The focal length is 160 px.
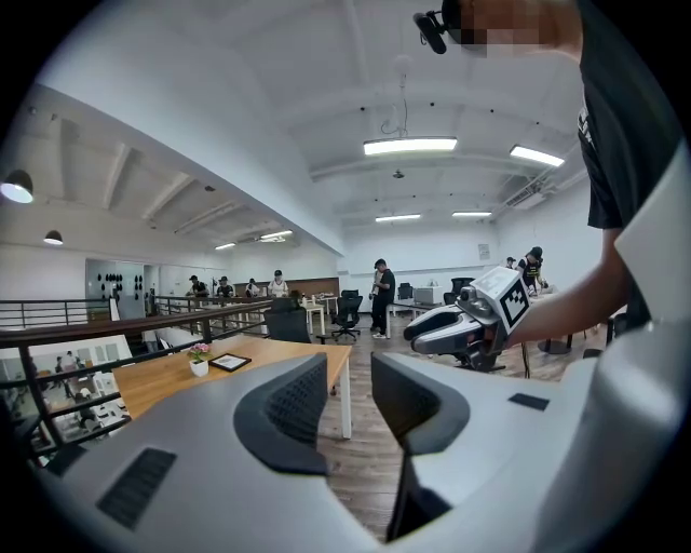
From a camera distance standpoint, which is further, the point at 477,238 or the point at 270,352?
the point at 477,238

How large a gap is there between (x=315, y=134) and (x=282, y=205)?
1.349m

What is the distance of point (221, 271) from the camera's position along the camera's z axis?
5738 millimetres

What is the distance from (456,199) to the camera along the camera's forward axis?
3932 millimetres

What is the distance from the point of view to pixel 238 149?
1234mm

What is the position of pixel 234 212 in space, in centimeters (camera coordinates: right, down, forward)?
(-307.8, -173.2, 383.3)

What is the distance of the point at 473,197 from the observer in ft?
12.214

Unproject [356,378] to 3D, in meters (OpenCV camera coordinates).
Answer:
(0.125, 1.248, 1.765)

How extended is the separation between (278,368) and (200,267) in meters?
7.215

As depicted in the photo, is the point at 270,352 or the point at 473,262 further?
the point at 473,262

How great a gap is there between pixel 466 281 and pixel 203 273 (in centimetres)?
743.2

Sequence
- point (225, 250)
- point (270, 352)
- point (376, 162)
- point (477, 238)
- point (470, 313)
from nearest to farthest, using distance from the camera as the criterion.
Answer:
point (470, 313)
point (270, 352)
point (376, 162)
point (477, 238)
point (225, 250)

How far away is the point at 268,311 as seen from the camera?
1696 mm

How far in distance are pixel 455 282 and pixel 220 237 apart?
702.5 cm

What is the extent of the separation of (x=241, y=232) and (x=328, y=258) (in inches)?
128.07

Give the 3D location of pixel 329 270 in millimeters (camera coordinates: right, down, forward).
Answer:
(-546, -142, 5345)

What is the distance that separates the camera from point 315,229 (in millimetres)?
3162

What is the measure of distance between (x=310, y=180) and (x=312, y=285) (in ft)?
11.067

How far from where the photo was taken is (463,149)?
87.00 inches

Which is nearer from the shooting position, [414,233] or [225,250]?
[414,233]

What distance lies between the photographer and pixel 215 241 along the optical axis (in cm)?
520.8

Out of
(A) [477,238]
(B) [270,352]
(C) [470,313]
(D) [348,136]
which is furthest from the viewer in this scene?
(A) [477,238]

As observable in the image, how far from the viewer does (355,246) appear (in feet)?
17.340
